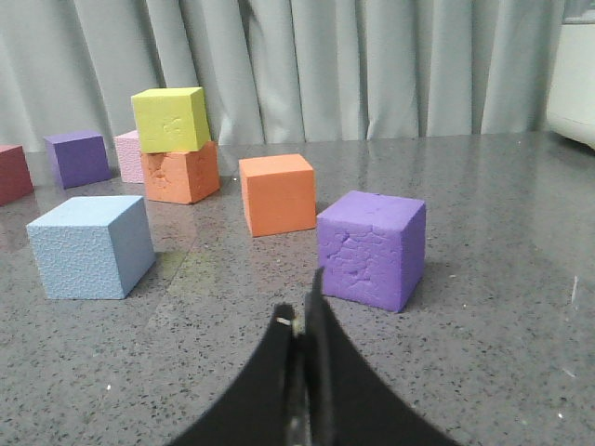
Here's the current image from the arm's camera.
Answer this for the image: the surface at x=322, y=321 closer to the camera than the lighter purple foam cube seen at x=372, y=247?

Yes.

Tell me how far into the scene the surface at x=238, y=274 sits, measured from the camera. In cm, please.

35.9 cm.

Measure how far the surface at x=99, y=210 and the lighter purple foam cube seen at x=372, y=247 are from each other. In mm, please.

201 mm.

